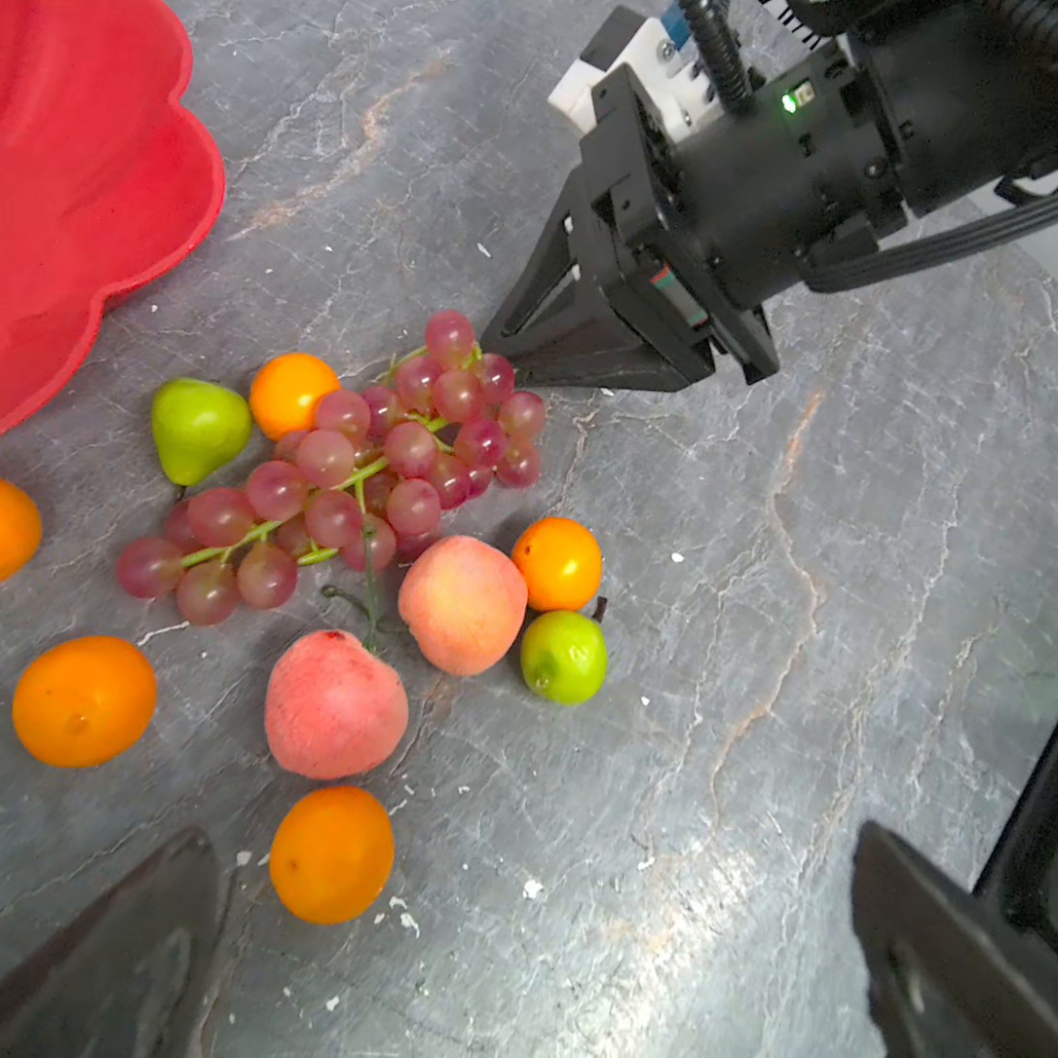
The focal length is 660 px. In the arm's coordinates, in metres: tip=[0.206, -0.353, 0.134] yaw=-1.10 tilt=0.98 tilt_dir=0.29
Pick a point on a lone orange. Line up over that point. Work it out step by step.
Lone orange: at (332, 856)
Going straight down, the gripper lands at: (423, 858)
Offset right in the picture ≈ -0.027 m
Offset up in the picture ≈ 0.002 m
Picture right, in the arm's axes = (cos(yaw), sin(yaw)) = (cos(-1.10), sin(-1.10)) = (0.454, -0.891)
Picture up, in the arm's axes = (-sin(yaw), cos(yaw)) = (0.891, 0.454)
Move = offset right × picture right + offset up × picture up = -0.027 × (0.454, -0.891) + 0.002 × (0.891, 0.454) = (-0.010, 0.025) m
Target = tip + move = (0.206, -0.353) + (-0.010, 0.025) = (0.196, -0.328) m
Length of the move = √((-0.010)² + 0.025²) = 0.027 m
Already lined up (within 0.02 m)? 0.027 ≥ 0.02, so no
